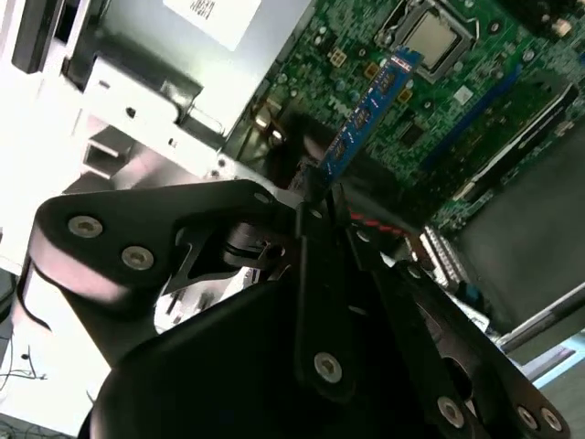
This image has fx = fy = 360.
So how far away from us is the spot at column 152, row 24 in this picture (cm)? A rough figure will do. -> 17 cm
distance from camera to the spot at column 429, row 77 (cm)? A rough figure will do. -> 31 cm
Which is nearer to us in this shot, the spot at column 138, row 48 or the spot at column 490, row 236? -> the spot at column 138, row 48
What is the distance between the camera and the spot at column 334, row 259 (cm)? A rough figure will do. -> 10 cm
What distance separates the spot at column 334, row 259 from the spot at column 490, row 236 (cm)? A rough figure will do. -> 31 cm
What's the range from the camera to the spot at column 129, row 143 (cm)? A rough figure will do. -> 35 cm
